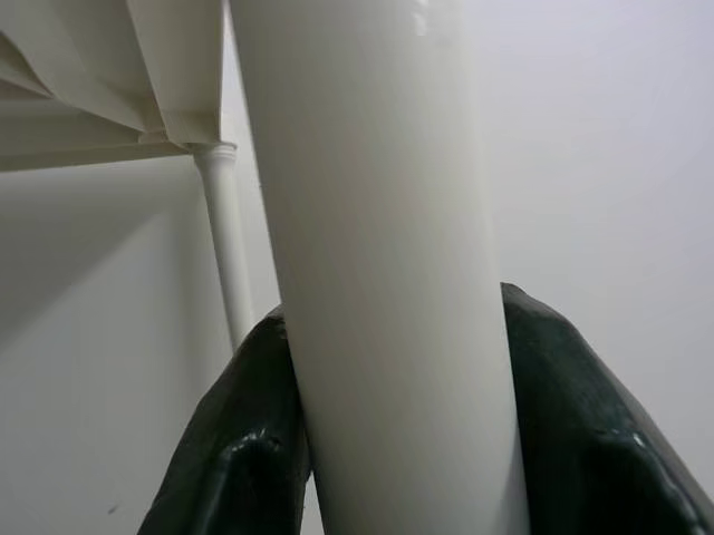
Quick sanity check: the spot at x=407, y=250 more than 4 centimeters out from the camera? yes
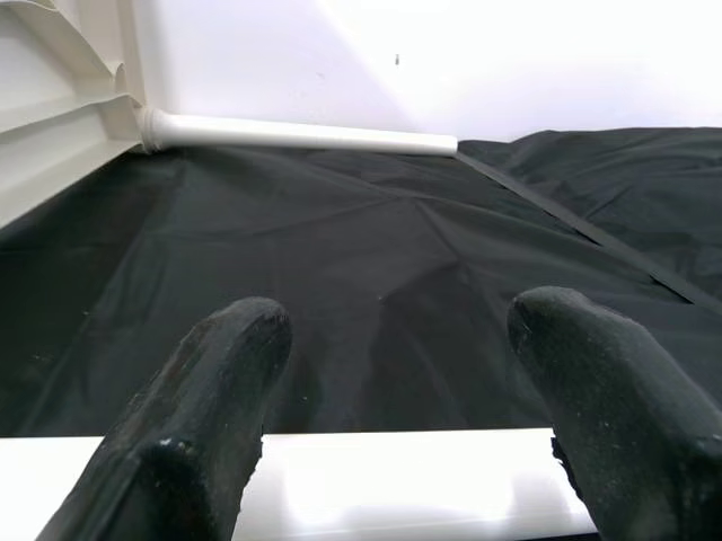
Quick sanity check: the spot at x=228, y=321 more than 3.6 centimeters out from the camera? yes
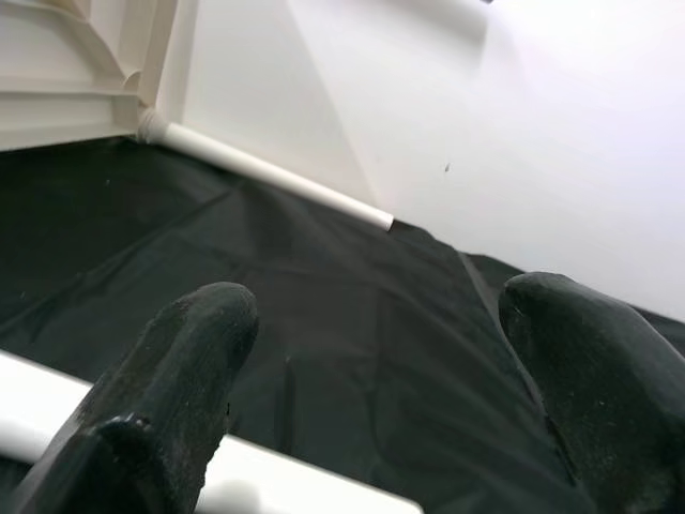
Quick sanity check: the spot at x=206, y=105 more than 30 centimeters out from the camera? yes
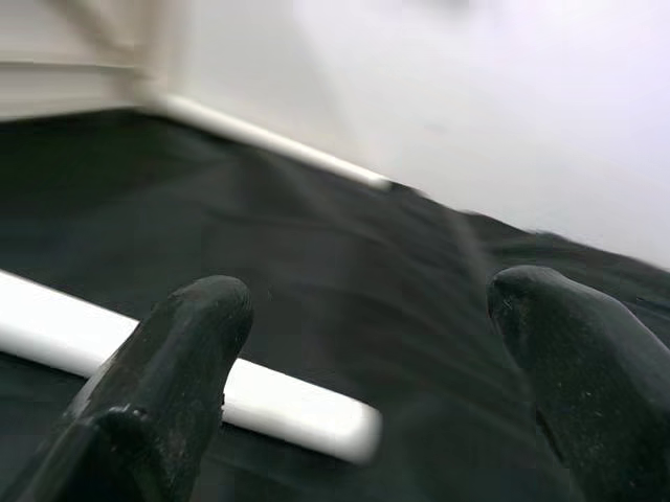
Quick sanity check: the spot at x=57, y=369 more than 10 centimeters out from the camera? yes
